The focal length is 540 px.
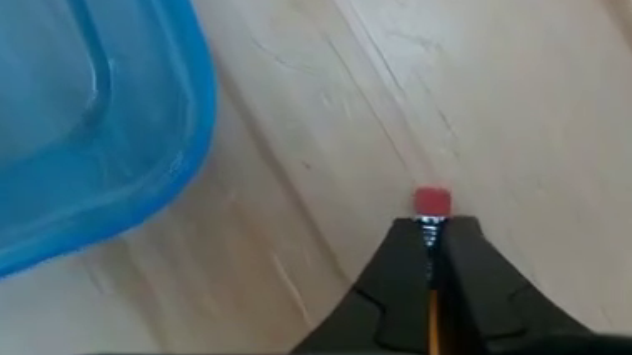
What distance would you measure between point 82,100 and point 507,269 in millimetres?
85

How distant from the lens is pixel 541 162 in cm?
10.9

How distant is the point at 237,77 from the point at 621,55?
0.081 metres

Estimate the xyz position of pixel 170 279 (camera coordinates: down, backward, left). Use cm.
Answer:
(2.0, -11.1, 2.9)

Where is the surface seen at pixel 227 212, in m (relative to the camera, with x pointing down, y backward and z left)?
(0.007, -0.110, 0.017)

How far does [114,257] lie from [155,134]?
0.026 m

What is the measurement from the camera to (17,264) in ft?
0.363

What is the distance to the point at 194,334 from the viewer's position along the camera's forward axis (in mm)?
112

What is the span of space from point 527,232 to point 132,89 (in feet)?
0.280

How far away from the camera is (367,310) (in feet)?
0.223

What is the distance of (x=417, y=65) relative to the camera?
4.28 inches

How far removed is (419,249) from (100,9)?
0.251 feet

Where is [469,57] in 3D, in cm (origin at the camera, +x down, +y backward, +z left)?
(-2.5, -10.8, -3.2)

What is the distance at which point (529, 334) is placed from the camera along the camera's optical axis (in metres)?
0.060

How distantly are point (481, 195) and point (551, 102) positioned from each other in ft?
0.081

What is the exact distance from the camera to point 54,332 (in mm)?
112

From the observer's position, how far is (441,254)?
8.8cm

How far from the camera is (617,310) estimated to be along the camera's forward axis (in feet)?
0.364

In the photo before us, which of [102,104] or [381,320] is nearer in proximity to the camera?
[381,320]

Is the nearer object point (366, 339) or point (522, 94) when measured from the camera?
point (366, 339)

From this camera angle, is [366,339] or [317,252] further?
[317,252]
